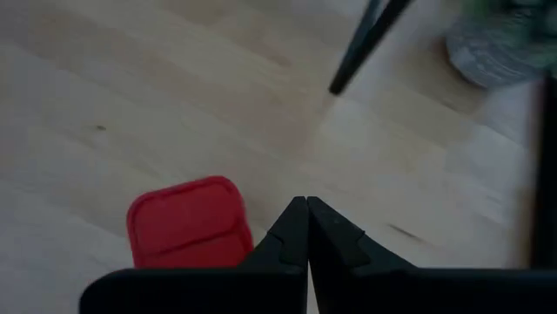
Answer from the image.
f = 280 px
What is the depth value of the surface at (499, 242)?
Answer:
Approx. 23.7 centimetres
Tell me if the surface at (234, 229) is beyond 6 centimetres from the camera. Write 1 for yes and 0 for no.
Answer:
1
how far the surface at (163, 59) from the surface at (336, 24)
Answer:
Approx. 16.2 centimetres
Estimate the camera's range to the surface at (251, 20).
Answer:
Approx. 25.2 centimetres
